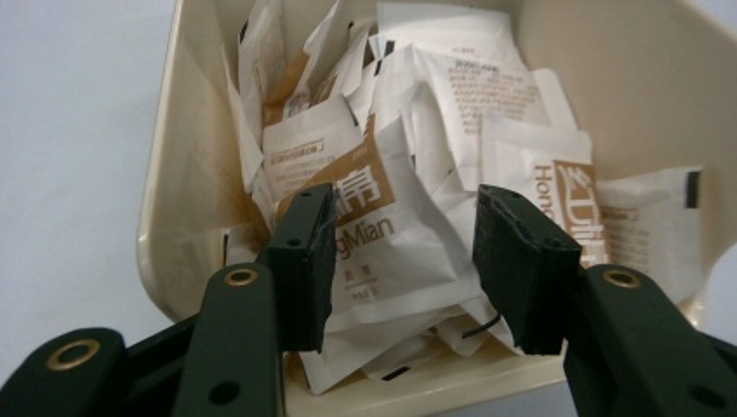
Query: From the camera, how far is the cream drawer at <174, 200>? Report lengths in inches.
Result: 2.9 inches
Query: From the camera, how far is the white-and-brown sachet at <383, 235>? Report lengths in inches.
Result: 3.9 inches
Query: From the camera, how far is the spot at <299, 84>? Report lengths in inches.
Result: 5.4 inches
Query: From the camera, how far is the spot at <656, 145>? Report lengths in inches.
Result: 4.4 inches
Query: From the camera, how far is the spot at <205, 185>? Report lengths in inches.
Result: 3.7 inches
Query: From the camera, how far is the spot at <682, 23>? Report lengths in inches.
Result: 3.9 inches
